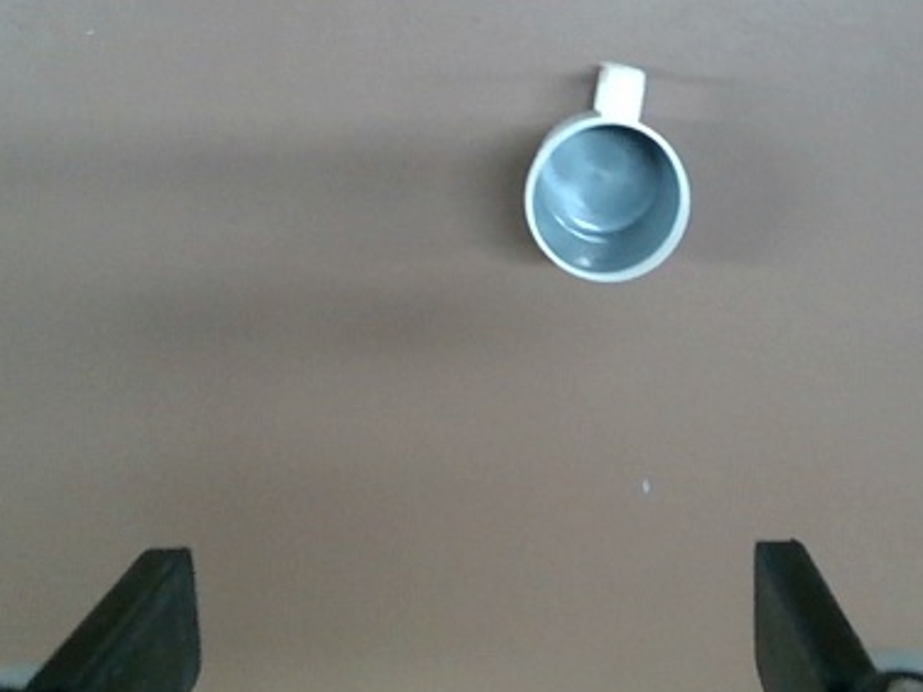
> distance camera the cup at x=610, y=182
57.1 cm
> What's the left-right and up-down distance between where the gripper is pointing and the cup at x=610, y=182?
5.6 cm to the right / 3.0 cm up
